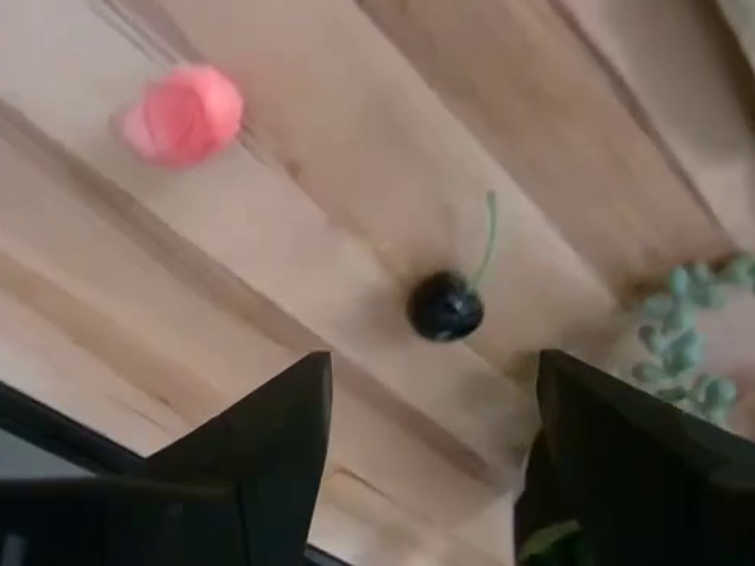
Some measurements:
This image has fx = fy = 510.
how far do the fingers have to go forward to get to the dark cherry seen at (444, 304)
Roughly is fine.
Approx. 6 centimeters.
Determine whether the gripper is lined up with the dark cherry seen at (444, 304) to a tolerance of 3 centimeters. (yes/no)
Yes.
